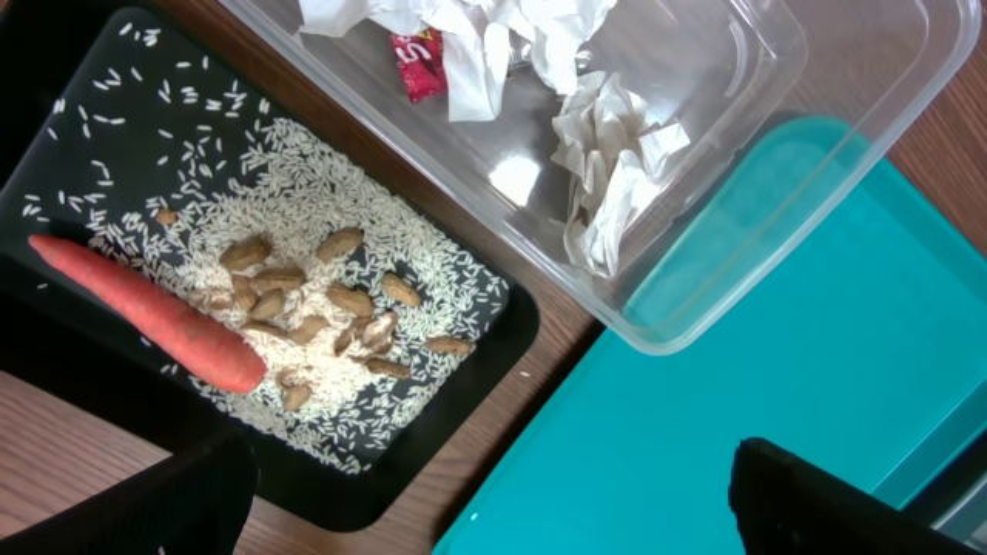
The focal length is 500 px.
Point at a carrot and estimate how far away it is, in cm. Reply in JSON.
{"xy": [147, 315], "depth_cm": 26.0}
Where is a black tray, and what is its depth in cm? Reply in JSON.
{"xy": [93, 125], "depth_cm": 24.7}
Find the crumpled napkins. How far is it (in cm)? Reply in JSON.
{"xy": [619, 139], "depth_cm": 23.2}
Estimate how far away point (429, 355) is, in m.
0.31
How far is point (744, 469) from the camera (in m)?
0.09
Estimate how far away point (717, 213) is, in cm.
29.6
